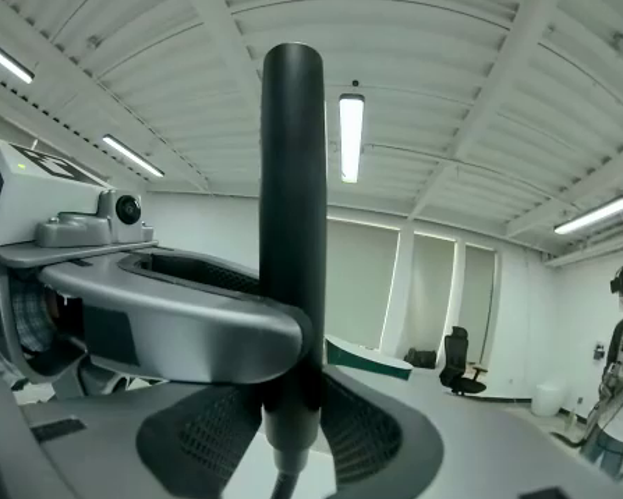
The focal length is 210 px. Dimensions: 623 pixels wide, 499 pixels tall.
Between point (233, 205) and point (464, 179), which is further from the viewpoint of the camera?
point (233, 205)

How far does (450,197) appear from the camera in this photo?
2805 mm

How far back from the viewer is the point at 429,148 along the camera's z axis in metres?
2.070

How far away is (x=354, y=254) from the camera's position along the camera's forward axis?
11.532 feet

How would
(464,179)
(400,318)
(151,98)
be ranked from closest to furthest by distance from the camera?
1. (151,98)
2. (464,179)
3. (400,318)

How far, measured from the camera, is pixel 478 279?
10.284 ft

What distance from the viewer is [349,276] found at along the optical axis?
11.302 ft

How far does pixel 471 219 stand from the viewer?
307.2 cm

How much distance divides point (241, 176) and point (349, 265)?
2.435 m

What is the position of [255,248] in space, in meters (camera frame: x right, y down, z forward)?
(-0.989, -0.017, 3.638)

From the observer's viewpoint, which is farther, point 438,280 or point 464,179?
point 438,280

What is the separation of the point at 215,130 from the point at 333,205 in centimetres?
217.9

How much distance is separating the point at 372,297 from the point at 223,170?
333.0 centimetres

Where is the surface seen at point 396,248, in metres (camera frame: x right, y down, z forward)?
(1.440, -0.020, 3.468)

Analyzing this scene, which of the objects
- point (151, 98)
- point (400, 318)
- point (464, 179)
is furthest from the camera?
point (400, 318)

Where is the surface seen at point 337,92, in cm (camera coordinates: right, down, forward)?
(26.1, -140.3, 165.5)

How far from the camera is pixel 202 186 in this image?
3.743 metres

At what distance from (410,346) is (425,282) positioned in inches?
42.11

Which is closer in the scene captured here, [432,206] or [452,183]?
[452,183]

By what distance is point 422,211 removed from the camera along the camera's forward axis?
3215 millimetres

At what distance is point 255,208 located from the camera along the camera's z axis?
3.820 meters

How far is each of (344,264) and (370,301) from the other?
742mm

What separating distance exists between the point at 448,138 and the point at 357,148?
0.996 meters
